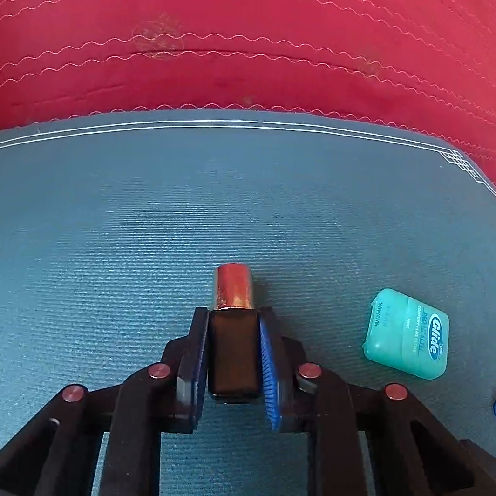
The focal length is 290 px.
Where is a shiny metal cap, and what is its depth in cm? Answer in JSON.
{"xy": [234, 285], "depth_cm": 11.9}
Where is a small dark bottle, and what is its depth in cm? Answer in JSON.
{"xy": [234, 378], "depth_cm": 9.3}
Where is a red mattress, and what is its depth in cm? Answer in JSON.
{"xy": [352, 56], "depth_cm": 33.2}
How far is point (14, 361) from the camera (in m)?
0.103
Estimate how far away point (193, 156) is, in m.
0.231
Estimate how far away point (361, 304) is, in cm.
14.6
